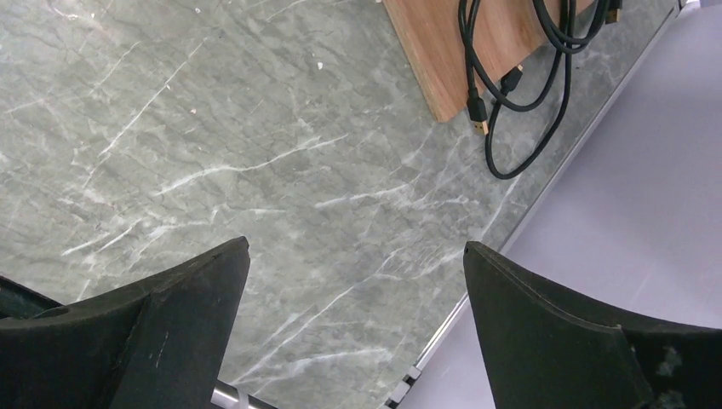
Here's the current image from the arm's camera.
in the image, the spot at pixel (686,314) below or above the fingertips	below
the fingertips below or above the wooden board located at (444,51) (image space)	below
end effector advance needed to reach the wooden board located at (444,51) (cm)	19.1
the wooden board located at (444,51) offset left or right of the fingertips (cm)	right: 6.4
